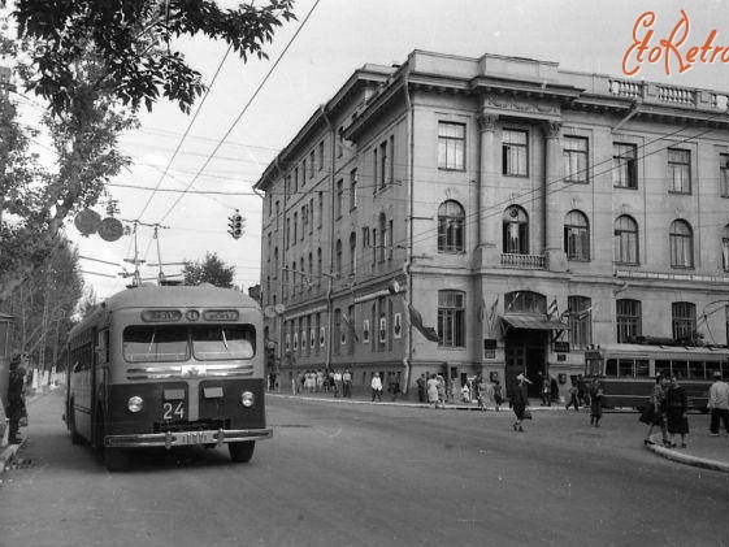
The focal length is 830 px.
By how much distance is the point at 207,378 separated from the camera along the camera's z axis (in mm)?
12846

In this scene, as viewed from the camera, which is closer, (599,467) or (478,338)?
(599,467)

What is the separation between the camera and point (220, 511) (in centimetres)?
922

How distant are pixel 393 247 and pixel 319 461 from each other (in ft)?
87.3

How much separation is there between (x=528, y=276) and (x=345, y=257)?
13.2 metres

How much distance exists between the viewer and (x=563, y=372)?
41.4m

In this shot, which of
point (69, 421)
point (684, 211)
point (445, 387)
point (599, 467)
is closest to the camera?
point (599, 467)

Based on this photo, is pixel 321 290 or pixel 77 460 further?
pixel 321 290

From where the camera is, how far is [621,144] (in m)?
44.8

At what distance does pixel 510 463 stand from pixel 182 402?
5667 mm

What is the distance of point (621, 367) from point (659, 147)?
15326 mm

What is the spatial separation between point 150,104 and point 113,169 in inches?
306

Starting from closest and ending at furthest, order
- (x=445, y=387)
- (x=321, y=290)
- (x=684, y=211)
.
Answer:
(x=445, y=387), (x=684, y=211), (x=321, y=290)

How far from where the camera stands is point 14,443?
16.9m

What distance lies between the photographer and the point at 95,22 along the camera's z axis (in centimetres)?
794

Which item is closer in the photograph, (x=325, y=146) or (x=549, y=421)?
(x=549, y=421)

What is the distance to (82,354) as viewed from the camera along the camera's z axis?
16.8m

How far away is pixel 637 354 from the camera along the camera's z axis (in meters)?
35.6

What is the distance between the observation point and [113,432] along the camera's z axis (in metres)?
12.3

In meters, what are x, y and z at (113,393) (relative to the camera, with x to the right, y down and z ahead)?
(-3.76, 1.79, 12.48)

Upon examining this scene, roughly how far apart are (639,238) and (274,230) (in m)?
34.0

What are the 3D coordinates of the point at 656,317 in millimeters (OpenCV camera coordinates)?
(15446, 2334, 44036)

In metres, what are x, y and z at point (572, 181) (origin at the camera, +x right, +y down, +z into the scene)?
(10.69, -4.74, 42.84)
